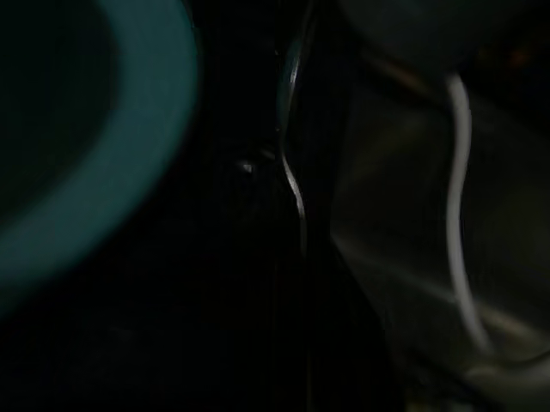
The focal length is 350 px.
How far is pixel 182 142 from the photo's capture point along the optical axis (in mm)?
103

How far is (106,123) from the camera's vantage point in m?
0.111

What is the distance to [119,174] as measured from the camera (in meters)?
0.108

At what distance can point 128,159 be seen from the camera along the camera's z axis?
0.110 meters

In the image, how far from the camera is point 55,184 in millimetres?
110

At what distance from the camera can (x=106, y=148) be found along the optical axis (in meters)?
0.111
